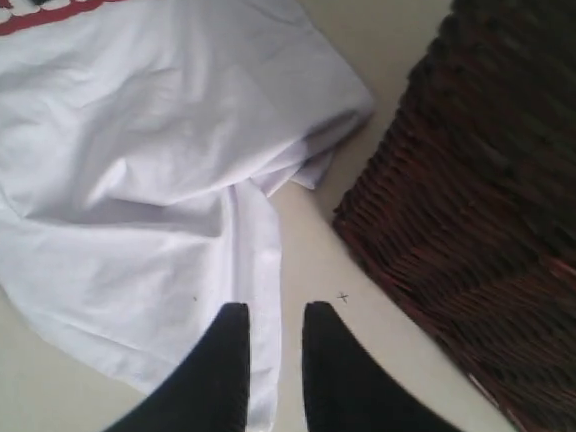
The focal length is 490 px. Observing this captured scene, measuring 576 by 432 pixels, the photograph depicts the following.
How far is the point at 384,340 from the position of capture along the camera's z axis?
16.59 inches

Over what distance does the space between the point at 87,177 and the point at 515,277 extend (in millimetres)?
335

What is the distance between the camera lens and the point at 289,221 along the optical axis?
44.1 centimetres

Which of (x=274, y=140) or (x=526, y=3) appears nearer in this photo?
(x=526, y=3)

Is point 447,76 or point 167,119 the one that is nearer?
point 447,76

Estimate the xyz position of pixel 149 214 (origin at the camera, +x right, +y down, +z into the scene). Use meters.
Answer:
(-0.119, -0.001, 0.420)

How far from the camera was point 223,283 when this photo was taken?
41.4cm

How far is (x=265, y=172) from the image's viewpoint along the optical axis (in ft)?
1.474

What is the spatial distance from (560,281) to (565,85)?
0.351ft

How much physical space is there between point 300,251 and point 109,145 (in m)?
0.190

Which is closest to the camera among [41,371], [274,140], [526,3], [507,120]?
[526,3]

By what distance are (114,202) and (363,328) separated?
23.7 cm

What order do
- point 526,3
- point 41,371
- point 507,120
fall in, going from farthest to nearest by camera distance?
point 41,371 → point 507,120 → point 526,3

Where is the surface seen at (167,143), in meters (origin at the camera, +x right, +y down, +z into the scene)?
(-0.106, -0.064, 0.429)

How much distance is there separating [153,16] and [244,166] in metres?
0.168

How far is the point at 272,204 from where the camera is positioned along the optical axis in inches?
17.45

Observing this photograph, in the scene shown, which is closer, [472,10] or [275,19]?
[472,10]

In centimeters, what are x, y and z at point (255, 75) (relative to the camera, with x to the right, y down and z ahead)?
(-3.2, -13.6, 47.4)

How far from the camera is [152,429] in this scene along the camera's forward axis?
0.068 metres

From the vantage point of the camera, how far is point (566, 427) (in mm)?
355

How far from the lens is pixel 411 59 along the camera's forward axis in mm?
514

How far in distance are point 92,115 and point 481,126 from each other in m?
0.329

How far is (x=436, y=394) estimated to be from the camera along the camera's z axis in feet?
1.360
